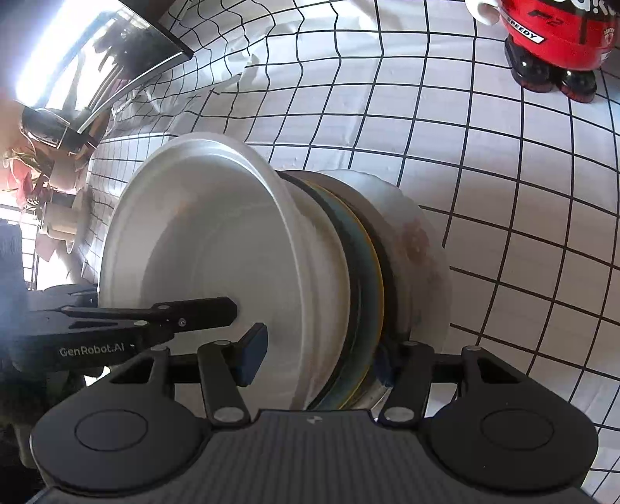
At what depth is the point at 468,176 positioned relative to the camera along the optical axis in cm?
19.4

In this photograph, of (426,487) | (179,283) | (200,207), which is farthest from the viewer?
(179,283)

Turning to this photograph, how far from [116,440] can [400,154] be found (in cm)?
24.8

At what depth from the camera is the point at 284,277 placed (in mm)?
144

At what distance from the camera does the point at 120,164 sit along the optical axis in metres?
0.434

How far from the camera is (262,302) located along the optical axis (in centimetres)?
15.1

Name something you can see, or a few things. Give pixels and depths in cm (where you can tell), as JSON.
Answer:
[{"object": "white bowl", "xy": [217, 248], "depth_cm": 15.7}, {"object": "metal bowl", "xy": [382, 233]}, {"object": "white plate", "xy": [422, 240]}]

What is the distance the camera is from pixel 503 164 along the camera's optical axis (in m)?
0.180

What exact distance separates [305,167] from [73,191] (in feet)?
3.476

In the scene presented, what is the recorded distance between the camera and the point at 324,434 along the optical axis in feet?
0.165

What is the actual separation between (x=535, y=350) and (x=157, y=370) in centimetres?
22.3

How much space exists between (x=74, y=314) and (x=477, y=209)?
0.275m

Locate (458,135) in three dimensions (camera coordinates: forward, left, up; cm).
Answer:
(19.9, -11.6, 10.2)

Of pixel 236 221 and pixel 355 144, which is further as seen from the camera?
pixel 355 144

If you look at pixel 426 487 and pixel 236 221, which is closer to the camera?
pixel 426 487

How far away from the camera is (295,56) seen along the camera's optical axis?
0.269m

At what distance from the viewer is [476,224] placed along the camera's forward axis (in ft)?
0.623

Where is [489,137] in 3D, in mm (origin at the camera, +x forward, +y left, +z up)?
(186, -139, 100)
